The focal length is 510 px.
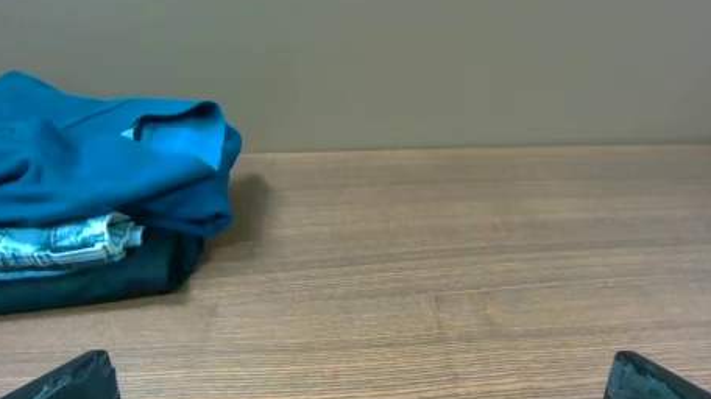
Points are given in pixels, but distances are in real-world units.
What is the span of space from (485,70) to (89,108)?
421mm

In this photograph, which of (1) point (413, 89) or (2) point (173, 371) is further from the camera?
(1) point (413, 89)

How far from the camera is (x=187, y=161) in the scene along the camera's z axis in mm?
394

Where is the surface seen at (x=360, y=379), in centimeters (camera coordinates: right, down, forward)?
(0.3, 11.2, 31.5)

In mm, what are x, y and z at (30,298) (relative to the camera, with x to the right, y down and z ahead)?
(-234, 71, 366)

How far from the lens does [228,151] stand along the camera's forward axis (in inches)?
17.78

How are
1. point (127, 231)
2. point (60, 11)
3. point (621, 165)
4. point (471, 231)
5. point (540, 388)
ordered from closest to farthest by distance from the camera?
1. point (540, 388)
2. point (127, 231)
3. point (471, 231)
4. point (60, 11)
5. point (621, 165)

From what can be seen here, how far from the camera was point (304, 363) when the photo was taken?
1.071 feet

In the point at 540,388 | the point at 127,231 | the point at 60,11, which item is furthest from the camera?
the point at 60,11

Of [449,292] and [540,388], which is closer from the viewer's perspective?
[540,388]

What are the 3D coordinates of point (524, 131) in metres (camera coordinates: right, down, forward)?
(0.214, -0.086, 0.636)

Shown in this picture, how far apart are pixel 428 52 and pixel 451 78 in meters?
0.044

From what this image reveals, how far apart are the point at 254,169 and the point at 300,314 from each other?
0.251 meters

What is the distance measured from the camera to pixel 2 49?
0.544m

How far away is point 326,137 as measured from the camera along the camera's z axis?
0.624 m

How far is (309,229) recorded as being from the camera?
468 millimetres

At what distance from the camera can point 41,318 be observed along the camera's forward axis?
1.192 ft

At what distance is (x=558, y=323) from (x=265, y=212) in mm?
279

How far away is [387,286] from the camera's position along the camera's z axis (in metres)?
0.395

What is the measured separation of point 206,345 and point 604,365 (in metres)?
0.262

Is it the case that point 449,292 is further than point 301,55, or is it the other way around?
point 301,55

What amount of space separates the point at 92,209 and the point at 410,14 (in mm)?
376

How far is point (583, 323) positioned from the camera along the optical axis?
0.359m
